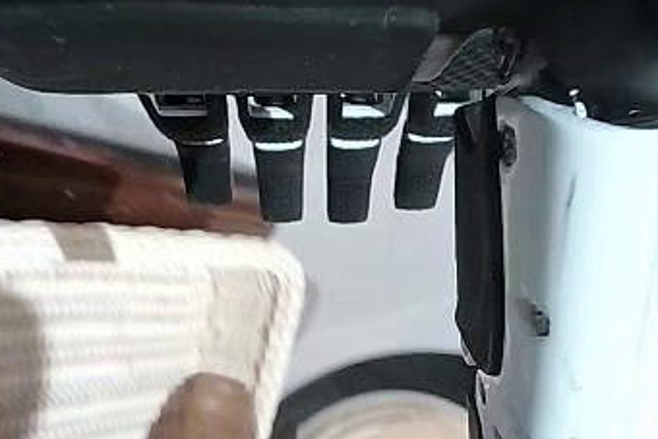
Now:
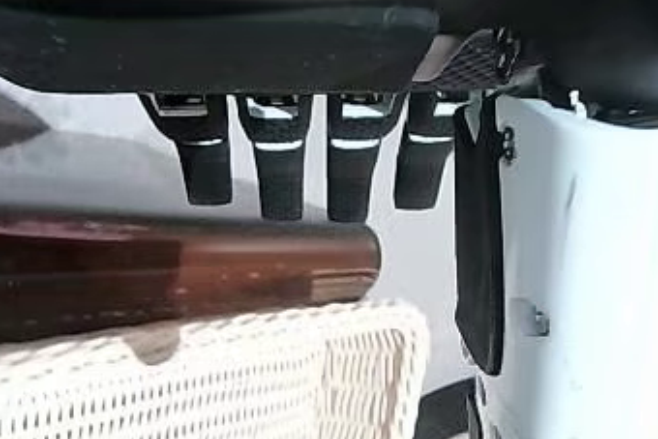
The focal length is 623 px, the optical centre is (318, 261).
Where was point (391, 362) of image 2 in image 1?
[269, 307]
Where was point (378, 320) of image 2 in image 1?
[251, 258]
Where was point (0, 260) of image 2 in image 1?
out of view
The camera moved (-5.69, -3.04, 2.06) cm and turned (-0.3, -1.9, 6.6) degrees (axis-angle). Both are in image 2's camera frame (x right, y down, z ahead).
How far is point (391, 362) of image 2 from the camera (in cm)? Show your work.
Same point in image 1: (269, 307)
Lens distortion: small
Corrected for the turn = (269, 307) rotated by (0.3, 1.9, -6.6) degrees = (295, 308)
Disparity in x = 295 − 391 = -96 px
Pixels from centre = 295 − 318 = -23 px
Depth = (focal length × move right − pixels from centre × move ahead) / disparity = (623 × (-5.69) − (-23) × 2.06) / (-96) = (-3544.87 − (-47.38)) / (-96) = -3497.49 / (-96) = 36.4 cm
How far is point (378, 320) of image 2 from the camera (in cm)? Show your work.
Same point in image 1: (251, 258)
Lens distortion: small
Corrected for the turn = (251, 258) rotated by (0.3, 1.9, -6.6) degrees = (272, 261)
Disparity in x = 272 − 378 = -106 px
Pixels from centre = 272 − 318 = -46 px
Depth = (focal length × move right − pixels from centre × move ahead) / disparity = (623 × (-5.69) − (-46) × 2.06) / (-106) = (-3544.87 − (-94.76)) / (-106) = -3450.11 / (-106) = 32.5 cm
